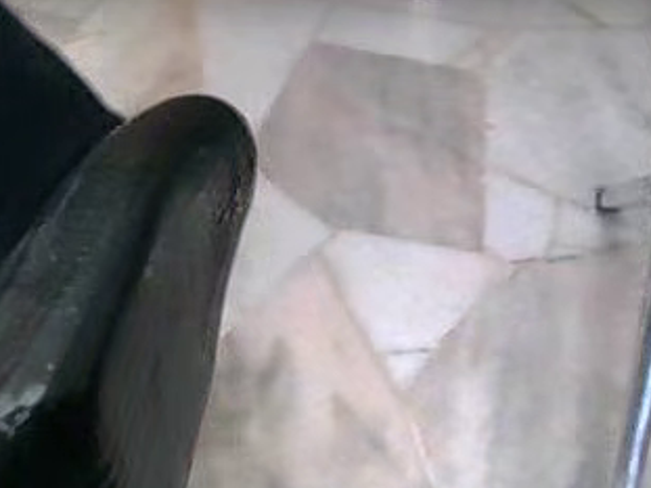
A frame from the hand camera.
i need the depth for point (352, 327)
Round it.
approximately 77 centimetres
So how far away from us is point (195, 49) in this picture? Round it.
approximately 94 centimetres
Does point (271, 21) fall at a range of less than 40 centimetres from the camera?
nope
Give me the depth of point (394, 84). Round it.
approximately 90 centimetres
